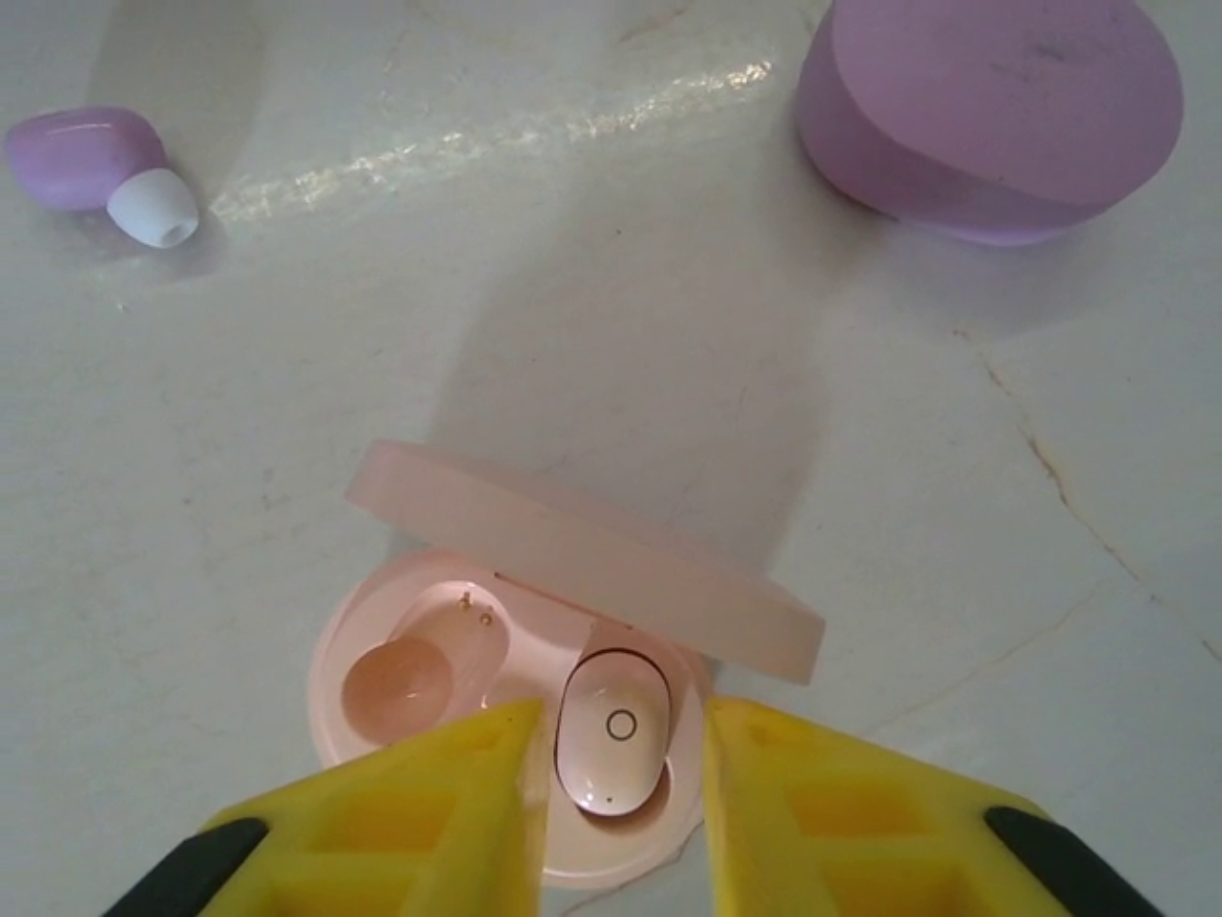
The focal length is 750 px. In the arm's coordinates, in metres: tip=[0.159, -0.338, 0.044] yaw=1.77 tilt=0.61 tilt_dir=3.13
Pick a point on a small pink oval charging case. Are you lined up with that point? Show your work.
Small pink oval charging case: pixel (573, 554)
Going straight down, the gripper lands at: (617, 726)
Error right in the image ≈ -0.008 m
Error up in the image ≈ 0.023 m
Image right, in the arm's axes = (cos(yaw), sin(yaw)) = (cos(1.77), sin(1.77)) = (-0.198, 0.980)
Image up, in the arm's axes = (-sin(yaw), cos(yaw)) = (-0.980, -0.198)
Move = error right × image right + error up × image up = -0.008 × (-0.198, 0.980) + 0.023 × (-0.980, -0.198) = (-0.021, -0.012) m
Target = tip + move = (0.159, -0.338) + (-0.021, -0.012) = (0.138, -0.350) m
Distance to move = √((-0.021)² + (-0.012)²) = 0.024 m
Lined up (within 0.02 m)? 0.024 ≥ 0.02, so no
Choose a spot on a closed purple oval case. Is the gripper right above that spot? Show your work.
Closed purple oval case: pixel (993, 106)
Going straight down, the gripper lands at: (617, 726)
Error right in the image ≈ 0.059 m
Error up in the image ≈ 0.090 m
Image right, in the arm's axes = (cos(yaw), sin(yaw)) = (cos(1.77), sin(1.77)) = (-0.198, 0.980)
Image up, in the arm's axes = (-sin(yaw), cos(yaw)) = (-0.980, -0.198)
Move = error right × image right + error up × image up = 0.059 × (-0.198, 0.980) + 0.090 × (-0.980, -0.198) = (-0.100, 0.040) m
Target = tip + move = (0.159, -0.338) + (-0.100, 0.040) = (0.059, -0.298) m
Distance to move = √((-0.100)² + 0.040²) = 0.108 m
Lined up (within 0.02 m)? 0.108 ≥ 0.02, so no
